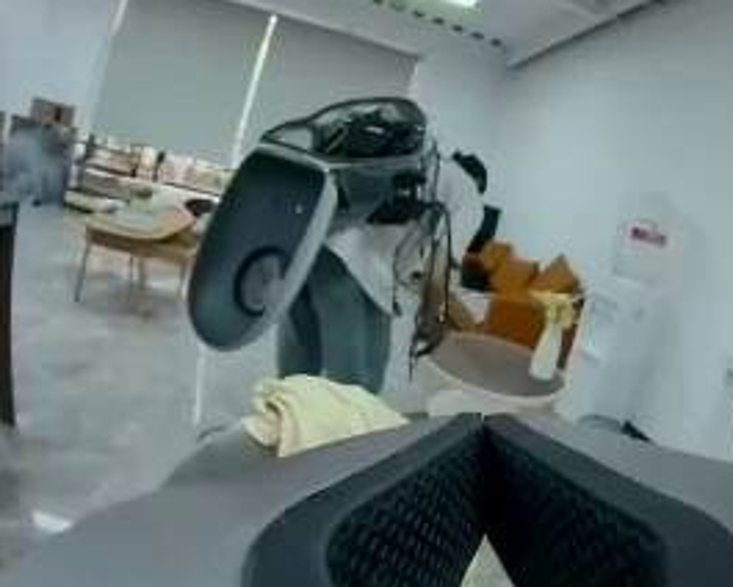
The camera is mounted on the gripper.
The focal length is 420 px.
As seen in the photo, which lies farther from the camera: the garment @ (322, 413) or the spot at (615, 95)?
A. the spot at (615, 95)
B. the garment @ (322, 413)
A

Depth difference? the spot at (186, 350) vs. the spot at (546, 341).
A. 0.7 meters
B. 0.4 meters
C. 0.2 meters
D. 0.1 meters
A

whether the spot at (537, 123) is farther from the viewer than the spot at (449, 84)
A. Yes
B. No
B

